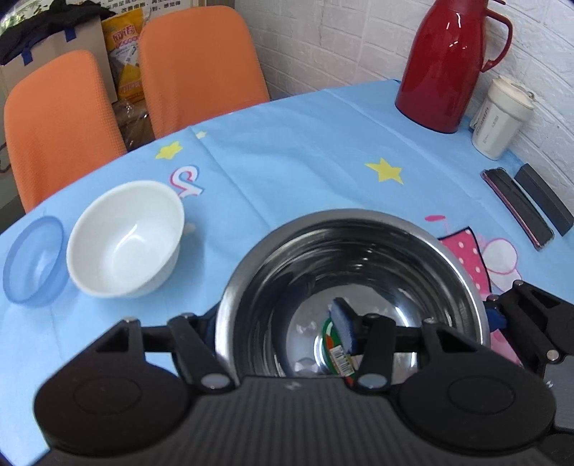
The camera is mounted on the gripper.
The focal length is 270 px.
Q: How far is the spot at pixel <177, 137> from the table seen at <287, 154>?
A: 16.0 centimetres.
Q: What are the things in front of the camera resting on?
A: They are on a table covered with a light blue patterned cloth.
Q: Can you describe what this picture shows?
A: A black gripper is close to a shiny metal bowl on a table with a light blue cloth, with a white cup, a blue cup and a red jug also on the table and two orange chairs behind it.
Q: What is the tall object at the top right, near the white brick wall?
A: a red jug
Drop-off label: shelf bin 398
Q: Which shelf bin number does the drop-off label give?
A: The label gives shelf bin 398.
